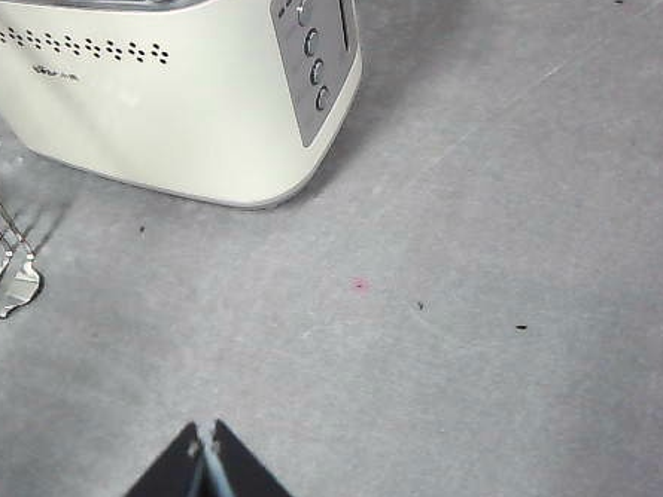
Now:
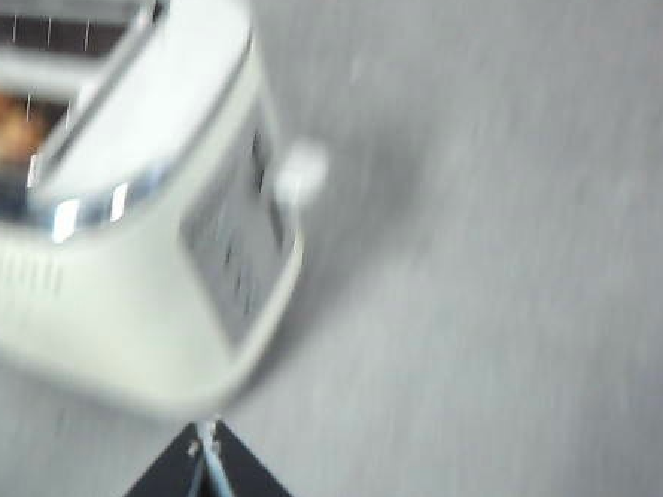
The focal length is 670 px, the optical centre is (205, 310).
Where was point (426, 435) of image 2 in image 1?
[477, 215]
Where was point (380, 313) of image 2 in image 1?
[433, 119]
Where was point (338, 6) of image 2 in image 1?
out of view
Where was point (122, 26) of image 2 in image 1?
out of view
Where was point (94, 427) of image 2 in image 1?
[173, 233]
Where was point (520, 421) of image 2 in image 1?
[562, 197]
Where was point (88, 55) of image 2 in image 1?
out of view
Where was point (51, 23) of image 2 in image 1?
out of view
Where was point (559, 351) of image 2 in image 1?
[598, 138]
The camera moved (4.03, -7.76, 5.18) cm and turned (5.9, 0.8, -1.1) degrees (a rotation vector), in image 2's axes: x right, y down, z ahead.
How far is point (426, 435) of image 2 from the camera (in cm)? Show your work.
In image 1: (477, 215)
Lens distortion: small
With the camera's turn undone = (477, 215) rotated by (-5.9, -0.8, 1.1) degrees = (465, 290)
Disparity in y = 290 - 435 = -145 px
Pixels from centre = 290 - 310 = -20 px
Depth = (focal length * move down - pixels from centre * move ahead) / disparity = (670 * (-7.76) - (-20) * 5.18) / (-145) = (-5199.2 - (-103.6)) / (-145) = -5095.6 / (-145) = 35.1 cm
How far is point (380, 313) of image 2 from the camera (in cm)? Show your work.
In image 1: (433, 119)
Lens distortion: small
With the camera's turn undone = (433, 119) rotated by (-5.9, -0.8, 1.1) degrees = (420, 197)
Disparity in y = 197 - 313 = -116 px
Pixels from centre = 197 - 310 = -113 px
Depth = (focal length * move down - pixels from centre * move ahead) / disparity = (670 * (-7.76) - (-113) * 5.18) / (-116) = (-5199.2 - (-585.34)) / (-116) = -4613.86 / (-116) = 39.8 cm
